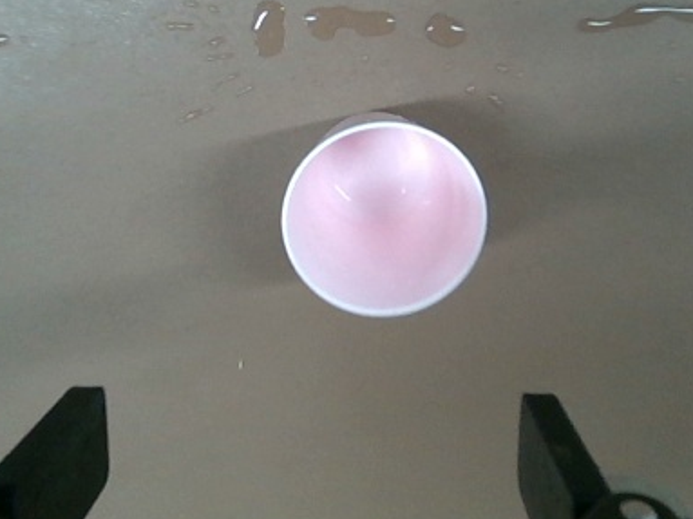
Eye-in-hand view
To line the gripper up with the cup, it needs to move 0.022 meters right.
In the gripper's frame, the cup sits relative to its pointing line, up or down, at 0.022 meters up.
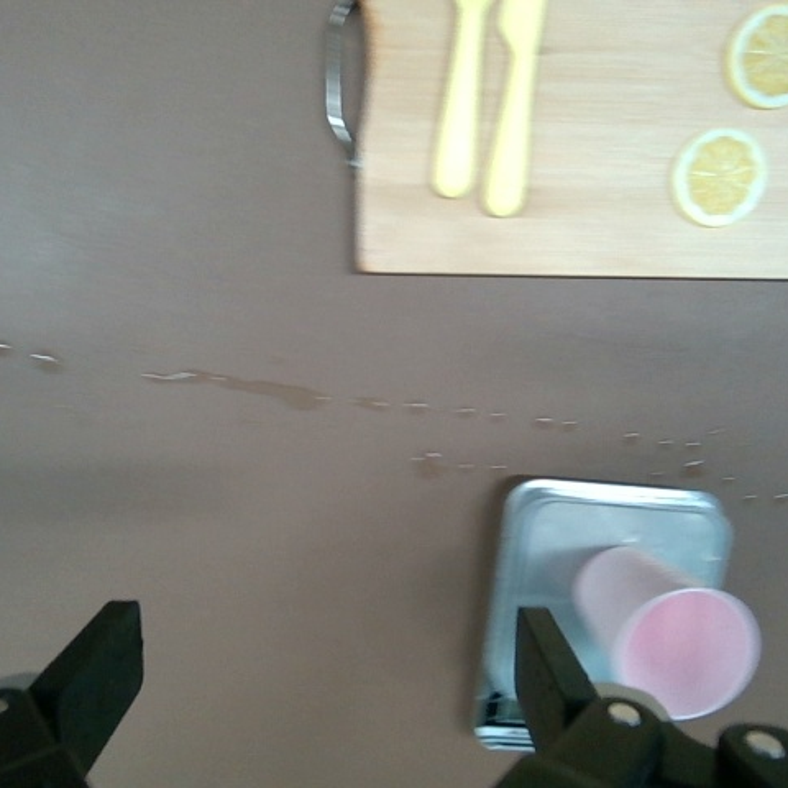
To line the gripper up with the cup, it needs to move 0.178 meters right.
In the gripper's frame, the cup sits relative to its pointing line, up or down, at 0.083 meters down.
